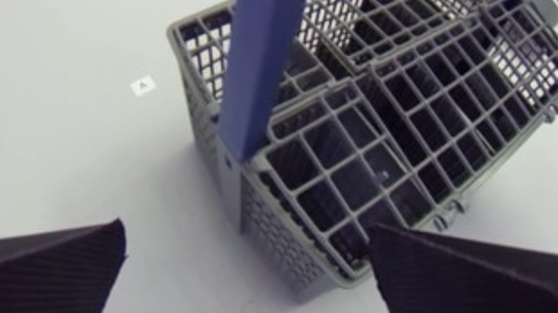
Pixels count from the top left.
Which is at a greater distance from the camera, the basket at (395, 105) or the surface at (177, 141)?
the surface at (177, 141)
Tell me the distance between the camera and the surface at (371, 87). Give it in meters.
0.187 metres
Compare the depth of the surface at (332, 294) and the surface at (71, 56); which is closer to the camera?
the surface at (332, 294)
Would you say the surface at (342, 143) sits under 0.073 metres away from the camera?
nope
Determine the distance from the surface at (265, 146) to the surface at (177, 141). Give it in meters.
0.149 metres
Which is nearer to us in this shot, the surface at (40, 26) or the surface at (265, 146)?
the surface at (265, 146)
